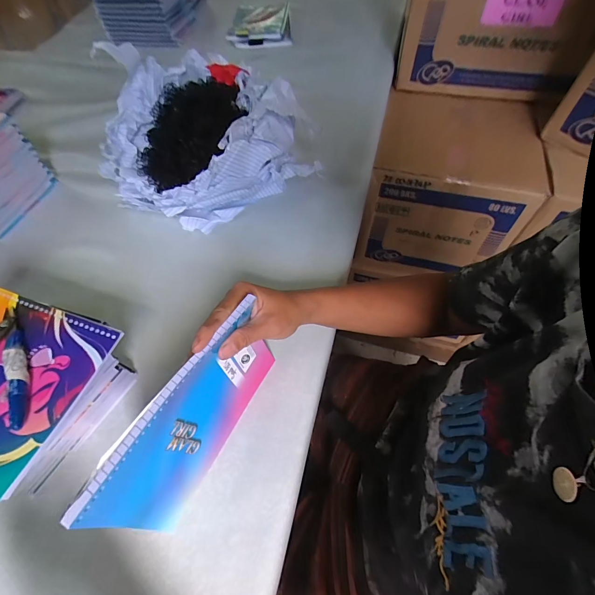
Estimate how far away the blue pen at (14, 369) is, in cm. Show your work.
Opposite edges: (9, 311), (22, 427)
True size parallel to the image plane ~ 10.3 cm
Apparent size = sqrt((22 - 9)**2 + (427 - 311)**2) = 117 px
Focal length ~ 330 px
Distance = focal length * true size / apparent size = 330 * 10.3 / 117 = 29.1 cm
